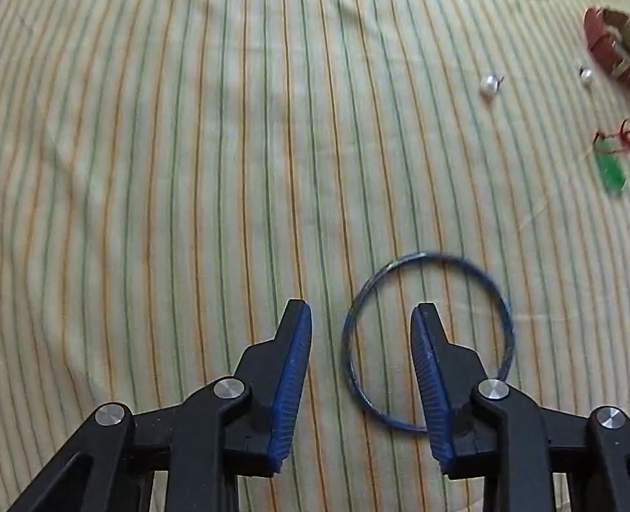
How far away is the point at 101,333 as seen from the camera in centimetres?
13.1

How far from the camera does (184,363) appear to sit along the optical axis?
134mm

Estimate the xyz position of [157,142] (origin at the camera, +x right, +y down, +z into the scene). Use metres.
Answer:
(-0.064, -0.043, 0.145)

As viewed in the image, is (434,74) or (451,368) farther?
(434,74)

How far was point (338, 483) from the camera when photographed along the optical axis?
13.1 centimetres

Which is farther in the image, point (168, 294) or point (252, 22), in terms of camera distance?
point (252, 22)

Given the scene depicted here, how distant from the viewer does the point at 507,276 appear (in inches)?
5.93

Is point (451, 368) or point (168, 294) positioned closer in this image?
point (451, 368)

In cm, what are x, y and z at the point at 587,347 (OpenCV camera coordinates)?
(12.2, 4.6, 14.8)

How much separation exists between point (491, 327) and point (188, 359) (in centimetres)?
11.5

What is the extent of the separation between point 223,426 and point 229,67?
14.0 cm

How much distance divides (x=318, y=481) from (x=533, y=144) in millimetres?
172

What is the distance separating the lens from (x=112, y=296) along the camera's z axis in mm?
134

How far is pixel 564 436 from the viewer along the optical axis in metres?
0.062

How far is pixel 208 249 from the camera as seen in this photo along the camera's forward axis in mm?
141

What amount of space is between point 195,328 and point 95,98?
10.7 cm

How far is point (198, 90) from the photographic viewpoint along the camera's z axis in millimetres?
150

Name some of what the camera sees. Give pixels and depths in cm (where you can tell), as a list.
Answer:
- striped cloth [130,128]: 14.5 cm
- thin blue bangle [509,327]
